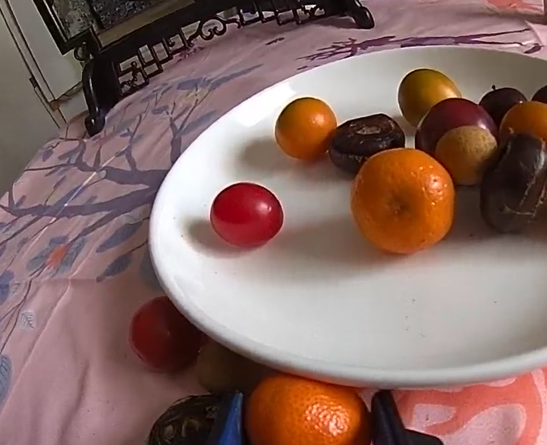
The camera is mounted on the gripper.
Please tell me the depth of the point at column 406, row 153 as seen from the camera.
The point at column 406, row 153 sits about 15.0 centimetres away.
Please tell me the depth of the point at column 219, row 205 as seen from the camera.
The point at column 219, row 205 sits about 18.4 centimetres away.
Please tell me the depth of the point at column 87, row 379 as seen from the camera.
The point at column 87, row 379 sits about 18.0 centimetres away.
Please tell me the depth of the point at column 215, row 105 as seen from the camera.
The point at column 215, row 105 sits about 38.6 centimetres away.
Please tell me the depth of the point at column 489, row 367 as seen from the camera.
The point at column 489, row 367 sits about 8.8 centimetres away.
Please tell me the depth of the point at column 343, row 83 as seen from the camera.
The point at column 343, row 83 sits about 27.8 centimetres away.
